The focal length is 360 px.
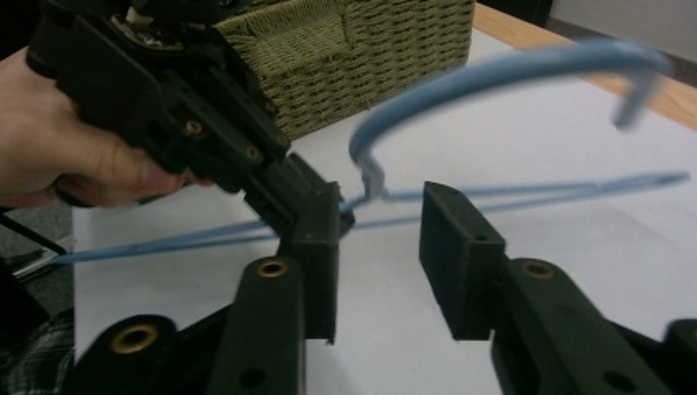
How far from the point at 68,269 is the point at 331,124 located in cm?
119.3

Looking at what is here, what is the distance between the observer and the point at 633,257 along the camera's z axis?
0.777 ft

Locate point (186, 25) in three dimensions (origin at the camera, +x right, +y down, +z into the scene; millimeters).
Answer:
(-73, -78, 161)

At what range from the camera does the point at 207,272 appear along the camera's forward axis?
0.871ft

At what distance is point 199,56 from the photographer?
0.157 metres

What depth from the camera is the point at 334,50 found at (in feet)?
1.042

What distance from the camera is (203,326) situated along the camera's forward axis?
0.224ft

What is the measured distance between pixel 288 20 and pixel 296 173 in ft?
0.593

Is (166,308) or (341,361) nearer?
(341,361)

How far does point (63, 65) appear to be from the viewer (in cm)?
13.6

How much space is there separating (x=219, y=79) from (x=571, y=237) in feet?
0.816

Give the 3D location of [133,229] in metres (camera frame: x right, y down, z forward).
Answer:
(-0.180, 0.027, 0.299)

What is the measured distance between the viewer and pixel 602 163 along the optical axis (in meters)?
0.291

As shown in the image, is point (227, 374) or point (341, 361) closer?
point (227, 374)

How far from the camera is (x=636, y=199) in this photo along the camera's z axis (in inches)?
10.43

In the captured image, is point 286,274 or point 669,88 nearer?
point 286,274

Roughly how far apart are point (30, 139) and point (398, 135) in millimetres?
266

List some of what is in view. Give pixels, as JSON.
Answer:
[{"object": "curved hook", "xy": [493, 74]}]
